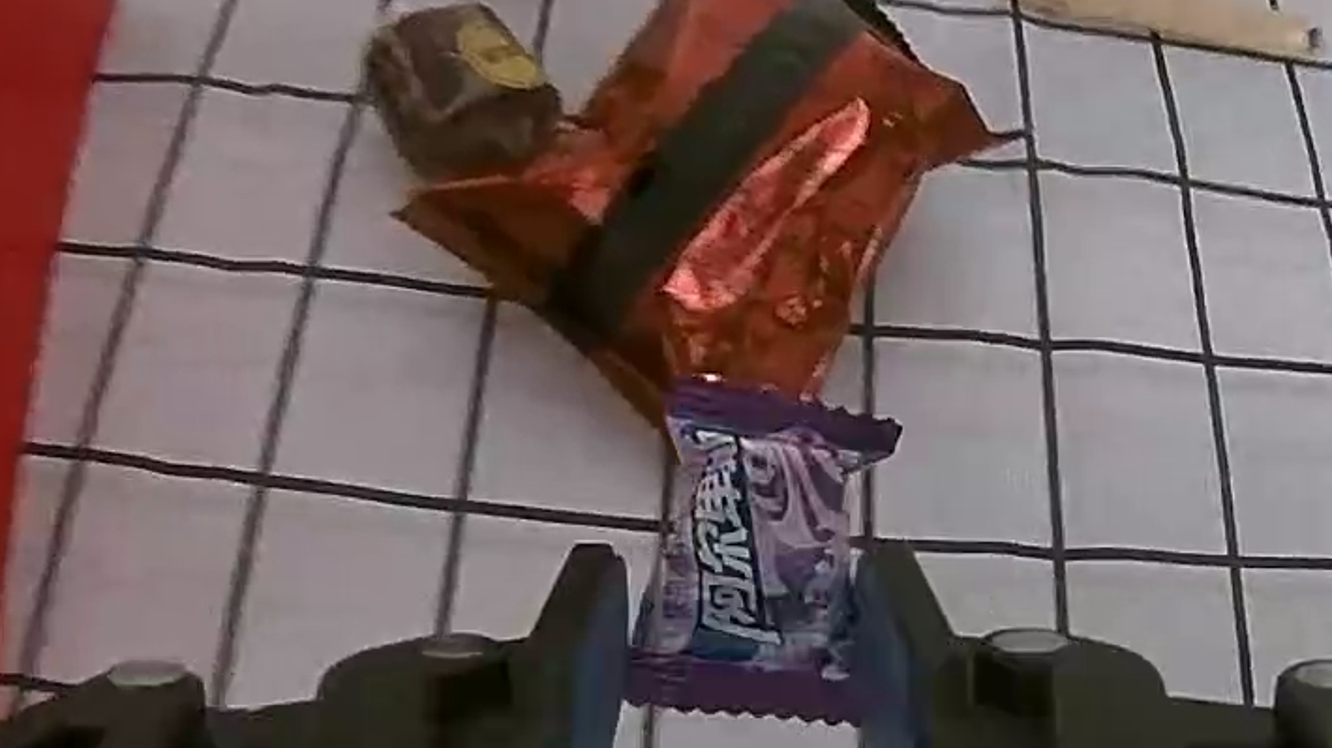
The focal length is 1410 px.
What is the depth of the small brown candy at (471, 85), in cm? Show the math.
Real span ≈ 3.3 cm
Edge pixels: (387, 128), (531, 56)
Apparent span = √((531 - 387)² + (128 - 56)²) = 161 px
Distance = focal length · real span / apparent span = 1410 · 3.3 / 161 = 28.9 cm
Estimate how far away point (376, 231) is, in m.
0.283
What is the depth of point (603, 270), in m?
0.254
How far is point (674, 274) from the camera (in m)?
0.251
